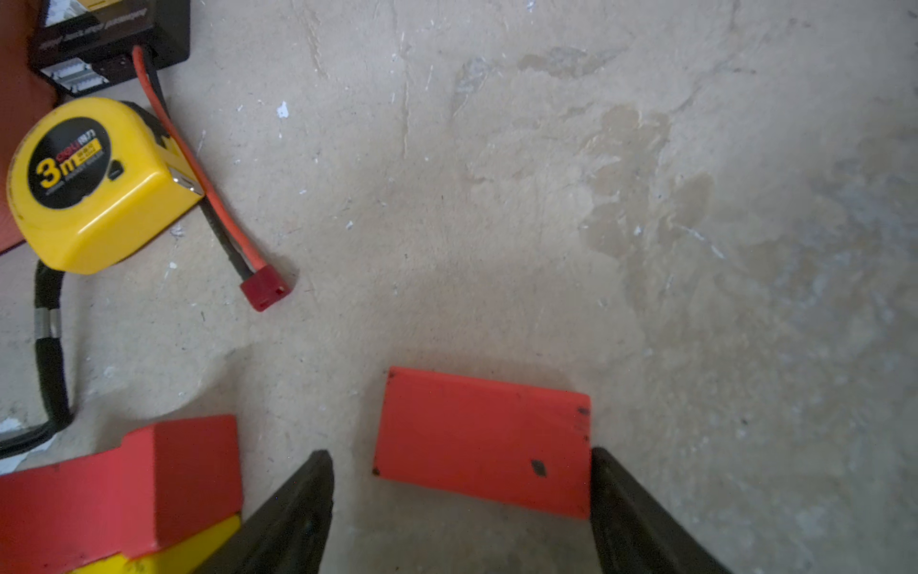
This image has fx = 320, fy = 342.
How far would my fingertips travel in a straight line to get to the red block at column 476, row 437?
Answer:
1.3 cm.
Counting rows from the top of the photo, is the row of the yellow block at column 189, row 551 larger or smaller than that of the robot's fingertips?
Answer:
Larger.
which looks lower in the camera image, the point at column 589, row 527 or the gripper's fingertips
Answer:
The point at column 589, row 527.
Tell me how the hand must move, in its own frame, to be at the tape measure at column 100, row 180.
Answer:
12.9 cm to the left; 6.6 cm up; 6.1 cm forward.
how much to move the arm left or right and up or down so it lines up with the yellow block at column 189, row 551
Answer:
7.4 cm to the left; 1.4 cm down.
